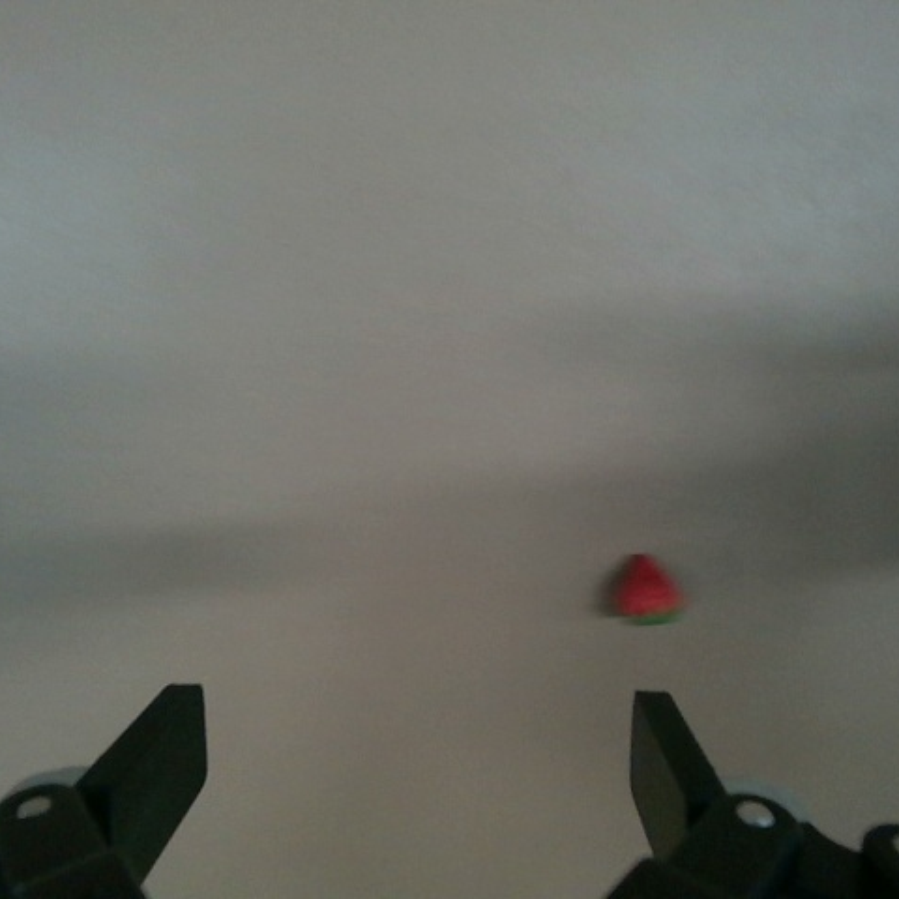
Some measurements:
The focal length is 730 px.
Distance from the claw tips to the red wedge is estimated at 24.6 cm.
